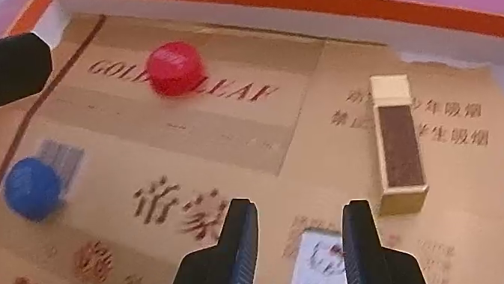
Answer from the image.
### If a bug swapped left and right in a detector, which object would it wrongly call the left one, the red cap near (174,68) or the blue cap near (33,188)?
The red cap

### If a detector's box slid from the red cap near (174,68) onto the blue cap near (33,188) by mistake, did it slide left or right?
Left

